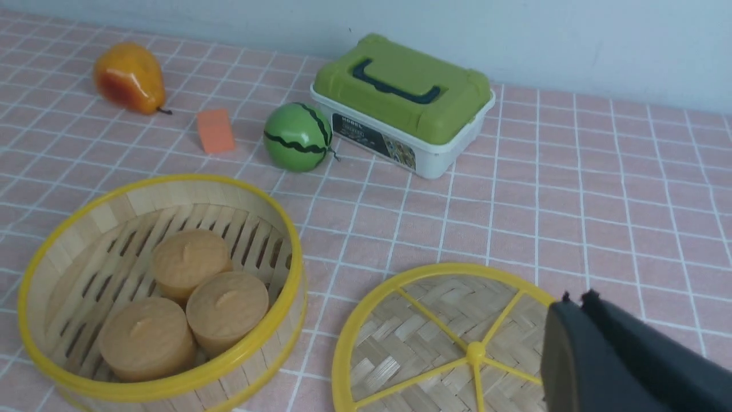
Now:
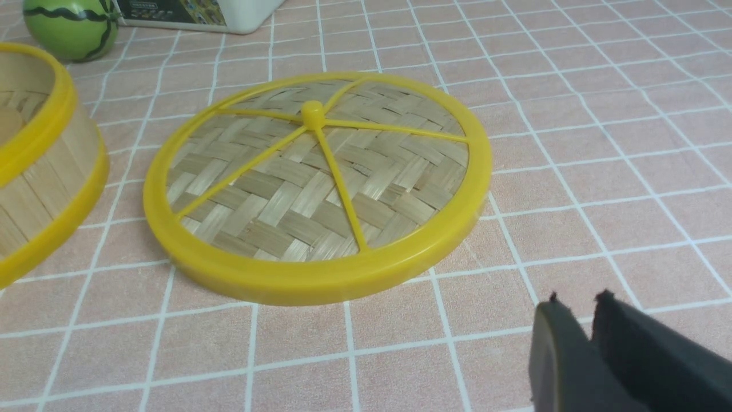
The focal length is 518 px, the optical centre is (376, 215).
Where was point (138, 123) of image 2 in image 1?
[332, 266]
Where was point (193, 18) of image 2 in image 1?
[390, 154]
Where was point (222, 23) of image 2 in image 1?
[412, 167]
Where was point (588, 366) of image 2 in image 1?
on the gripper
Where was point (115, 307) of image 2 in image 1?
out of view
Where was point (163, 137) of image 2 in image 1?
[349, 289]
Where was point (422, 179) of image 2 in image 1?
out of view
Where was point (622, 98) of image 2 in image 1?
out of view
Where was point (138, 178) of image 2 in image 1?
[326, 331]
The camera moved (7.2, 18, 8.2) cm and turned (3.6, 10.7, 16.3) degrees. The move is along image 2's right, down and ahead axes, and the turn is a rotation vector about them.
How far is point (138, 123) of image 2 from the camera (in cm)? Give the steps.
Match in image 1: (332, 266)
Lens distortion: small
Corrected for the turn = (332, 266) rotated by (-3.6, -10.7, -16.3) degrees = (254, 326)
Shift in y = 326 - 123 = 203 px
Pixels from centre = 326 - 215 = 111 px
Depth = (focal length · move down - pixels from centre · move ahead) / shift = (518 · 18 - 111 · 8.2) / 203 = (9324 - 910.2) / 203 = 8413.8 / 203 = 41.4 cm
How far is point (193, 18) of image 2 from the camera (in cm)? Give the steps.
Match in image 1: (390, 154)
Lens distortion: small
Corrected for the turn = (390, 154) rotated by (-3.6, -10.7, -16.3) degrees = (281, 198)
Shift in y = 198 - 18 = 180 px
Pixels from centre = 198 - 215 = -17 px
Depth = (focal length · move down - pixels from centre · move ahead) / shift = (518 · 18 - (-17) · 8.2) / 180 = (9324 - (-139.4)) / 180 = 9463.4 / 180 = 52.6 cm
